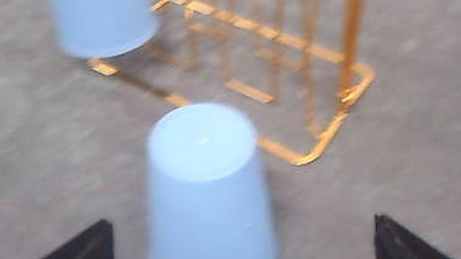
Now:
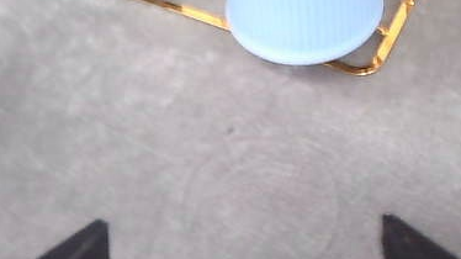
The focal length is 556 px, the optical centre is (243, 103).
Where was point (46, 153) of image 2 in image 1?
[49, 191]
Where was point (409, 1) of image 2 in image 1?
[341, 117]
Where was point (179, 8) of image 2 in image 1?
[168, 95]
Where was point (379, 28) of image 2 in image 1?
[316, 133]
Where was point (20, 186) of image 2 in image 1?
[25, 214]
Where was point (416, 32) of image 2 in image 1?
[343, 139]
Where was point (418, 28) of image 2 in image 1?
[345, 137]
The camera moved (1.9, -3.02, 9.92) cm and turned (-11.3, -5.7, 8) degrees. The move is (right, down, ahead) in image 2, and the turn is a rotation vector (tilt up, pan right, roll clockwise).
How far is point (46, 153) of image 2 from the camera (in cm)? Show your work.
In image 1: (49, 191)
Lens distortion: small
Without the rotation = (49, 191) rotated by (11.3, 5.7, -8) degrees = (118, 101)
Parallax in x = 118 - 46 = 72 px
Pixels from centre = 118 - 243 = -125 px
Depth = (focal length · move right - pixels from centre · move ahead) / parallax = (556 · 1.9 - (-125) · 9.92) / 72 = (1056.4 - (-1240)) / 72 = 2296.4 / 72 = 31.9 cm
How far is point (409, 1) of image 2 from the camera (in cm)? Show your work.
In image 1: (341, 117)
Lens distortion: small
Without the rotation = (341, 117) rotated by (11.3, 5.7, -8) degrees = (395, -13)
Parallax in x = 395 - 409 = -14 px
Pixels from centre = 395 - 243 = 152 px
Depth = (focal length · move right - pixels from centre · move ahead) / parallax = (556 · 1.9 - 152 · 9.92) / (-14) = (1056.4 - 1507.84) / (-14) = -451.44 / (-14) = 32.2 cm
